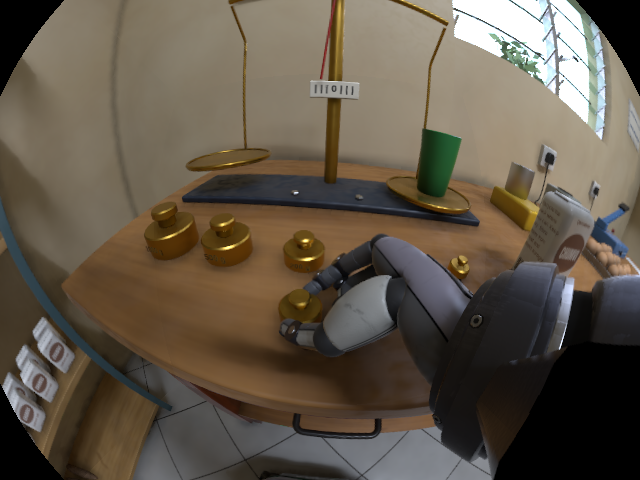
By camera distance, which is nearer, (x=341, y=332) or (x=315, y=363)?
(x=341, y=332)

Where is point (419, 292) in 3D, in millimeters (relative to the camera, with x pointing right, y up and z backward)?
(34, -18, -66)

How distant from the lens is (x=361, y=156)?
606 mm

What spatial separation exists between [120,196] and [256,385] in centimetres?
117.9

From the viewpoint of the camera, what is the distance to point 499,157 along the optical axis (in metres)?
0.52

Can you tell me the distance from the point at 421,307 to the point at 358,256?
71 mm

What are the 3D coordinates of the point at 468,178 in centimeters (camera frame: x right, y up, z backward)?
(51.2, 21.2, -58.2)

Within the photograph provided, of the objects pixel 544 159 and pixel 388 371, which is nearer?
pixel 388 371

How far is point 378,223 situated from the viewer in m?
0.29

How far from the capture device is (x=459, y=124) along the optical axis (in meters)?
0.49

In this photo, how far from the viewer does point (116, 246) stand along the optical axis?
212 millimetres

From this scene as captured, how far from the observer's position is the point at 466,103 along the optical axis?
17.74 inches

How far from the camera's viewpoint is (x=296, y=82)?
499 mm

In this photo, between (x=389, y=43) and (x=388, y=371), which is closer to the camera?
(x=388, y=371)

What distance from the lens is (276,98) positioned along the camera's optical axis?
53.0 centimetres

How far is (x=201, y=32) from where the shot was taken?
0.39 metres

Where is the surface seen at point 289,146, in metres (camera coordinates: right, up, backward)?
(-0.095, 0.292, -0.612)

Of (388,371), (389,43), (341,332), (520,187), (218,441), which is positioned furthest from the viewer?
(218,441)

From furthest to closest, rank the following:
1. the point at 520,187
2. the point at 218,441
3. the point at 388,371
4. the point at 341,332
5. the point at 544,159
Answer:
the point at 218,441
the point at 544,159
the point at 520,187
the point at 388,371
the point at 341,332

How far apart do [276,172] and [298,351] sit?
1.469 ft

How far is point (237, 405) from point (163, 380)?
1.868 ft

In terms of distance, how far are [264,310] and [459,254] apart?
0.24m
